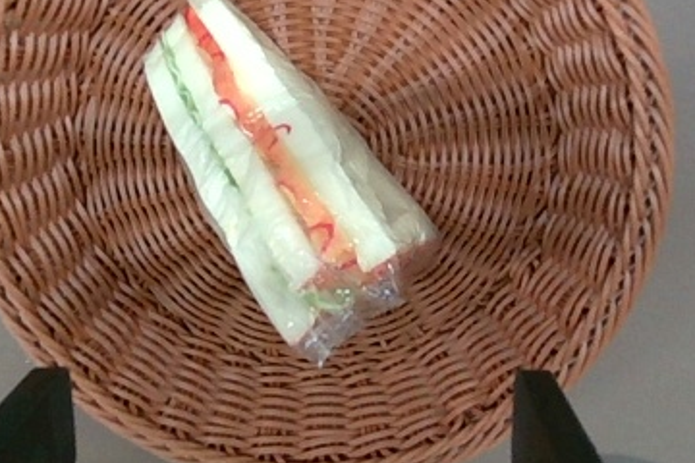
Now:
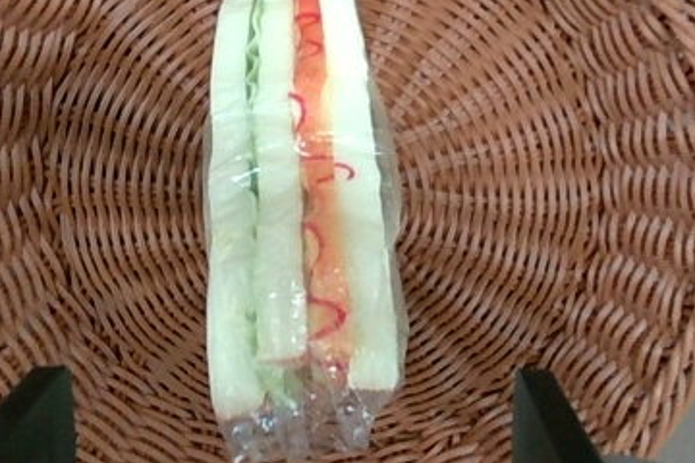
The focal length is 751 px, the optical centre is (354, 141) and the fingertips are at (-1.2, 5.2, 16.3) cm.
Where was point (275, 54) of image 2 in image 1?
[196, 80]
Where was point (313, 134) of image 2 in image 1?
[248, 119]
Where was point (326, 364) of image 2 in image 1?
[340, 269]
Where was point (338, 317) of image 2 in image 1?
[328, 230]
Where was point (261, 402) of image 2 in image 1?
[314, 321]
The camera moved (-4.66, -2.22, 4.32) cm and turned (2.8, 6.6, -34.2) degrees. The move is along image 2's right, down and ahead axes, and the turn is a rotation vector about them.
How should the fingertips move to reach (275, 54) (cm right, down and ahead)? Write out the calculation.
In image 1: (196, 80)
Lens distortion: small
Without the rotation = (196, 80) rotated by (-2.8, -6.6, 34.2) degrees = (162, 8)
Shift in x = 162 - 275 = -113 px
Pixels from centre = 162 - 354 = -192 px
Depth = (focal length × move right - pixels from centre × move ahead) / shift = (751 × (-4.66) - (-192) × 4.32) / (-113) = (-3499.66 - (-829.44)) / (-113) = -2670.22 / (-113) = 23.6 cm
Right of the camera = (x - centre x) × depth / focal length = (275 - 354) × 23.6 / 751 = -2.5 cm
Down from the camera = (y - centre y) × depth / focal length = (54 - 141) × 23.6 / 751 = -2.7 cm
From the fingertips = (right, down, depth) - fingertips = (-2.5, -2.7, 23.6) - (-1.2, 5.2, 16.3) = (-1.3, -7.9, 7.3) cm
Between the fingers? no
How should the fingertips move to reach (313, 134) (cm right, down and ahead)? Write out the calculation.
In image 1: (248, 119)
Lens distortion: small
Without the rotation = (248, 119) rotated by (-2.8, -6.6, 34.2) degrees = (184, 71)
Shift in x = 184 - 313 = -129 px
Pixels from centre = 184 - 354 = -170 px
Depth = (focal length × move right - pixels from centre × move ahead) / shift = (751 × (-4.66) - (-170) × 4.32) / (-129) = (-3499.66 - (-734.4)) / (-129) = -2765.26 / (-129) = 21.4 cm
Right of the camera = (x - centre x) × depth / focal length = (313 - 354) × 21.4 / 751 = -1.2 cm
Down from the camera = (y - centre y) × depth / focal length = (134 - 141) × 21.4 / 751 = -0.2 cm
From the fingertips = (right, down, depth) - fingertips = (-1.2, -0.2, 21.4) - (-1.2, 5.2, 16.3) = (0.0, -5.4, 5.1) cm
Between the fingers? no
